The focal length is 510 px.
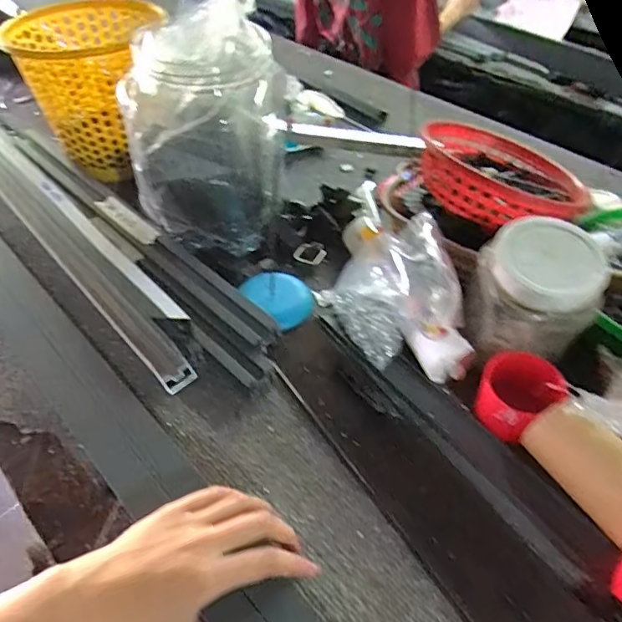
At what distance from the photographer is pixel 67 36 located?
762 millimetres

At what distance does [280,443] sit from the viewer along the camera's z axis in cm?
46.0

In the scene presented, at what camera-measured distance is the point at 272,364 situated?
50.3cm

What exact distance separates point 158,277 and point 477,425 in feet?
1.199

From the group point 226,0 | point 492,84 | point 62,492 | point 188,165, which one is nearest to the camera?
point 62,492

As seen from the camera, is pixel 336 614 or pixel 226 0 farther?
pixel 226 0

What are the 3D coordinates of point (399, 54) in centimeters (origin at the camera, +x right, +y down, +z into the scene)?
(21.9, -63.7, 127.7)

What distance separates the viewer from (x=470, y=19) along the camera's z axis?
1.153 m

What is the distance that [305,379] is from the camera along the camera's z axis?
50.2cm

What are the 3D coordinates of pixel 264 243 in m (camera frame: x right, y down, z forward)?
(-0.057, -0.082, 0.627)

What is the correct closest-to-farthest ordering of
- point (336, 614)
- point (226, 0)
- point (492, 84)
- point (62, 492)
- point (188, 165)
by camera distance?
point (336, 614) → point (62, 492) → point (226, 0) → point (188, 165) → point (492, 84)

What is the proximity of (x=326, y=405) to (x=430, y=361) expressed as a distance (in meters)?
0.107

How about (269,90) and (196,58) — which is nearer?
(196,58)

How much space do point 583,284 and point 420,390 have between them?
0.169 metres

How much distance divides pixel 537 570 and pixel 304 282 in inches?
14.02

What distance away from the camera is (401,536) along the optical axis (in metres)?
0.406

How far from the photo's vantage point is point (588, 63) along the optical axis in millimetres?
1133

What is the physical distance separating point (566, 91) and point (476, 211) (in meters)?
0.901

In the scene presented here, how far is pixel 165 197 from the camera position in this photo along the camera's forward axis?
60.6cm

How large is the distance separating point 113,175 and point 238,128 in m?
0.289

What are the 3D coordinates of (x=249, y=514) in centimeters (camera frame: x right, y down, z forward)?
(-4.4, 14.7, 37.0)

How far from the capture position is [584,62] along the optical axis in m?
1.136
